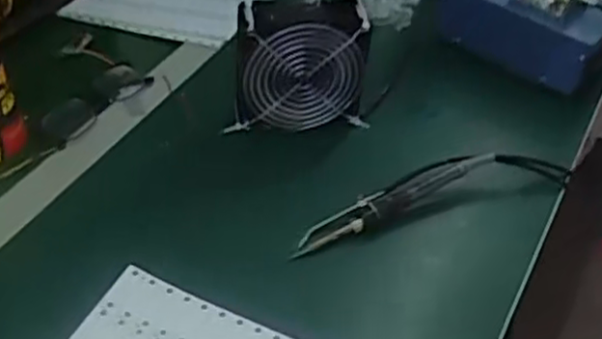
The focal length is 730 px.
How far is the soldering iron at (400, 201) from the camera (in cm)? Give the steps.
Edges: (290, 258), (485, 153)
Physical size across the view: about 19.9 cm
Apparent size = sqrt((485 - 290)^2 + (258 - 153)^2) = 221 px
Distance from the camera = focal length * physical size / apparent size = 730 * 19.9 / 221 = 65.7 cm
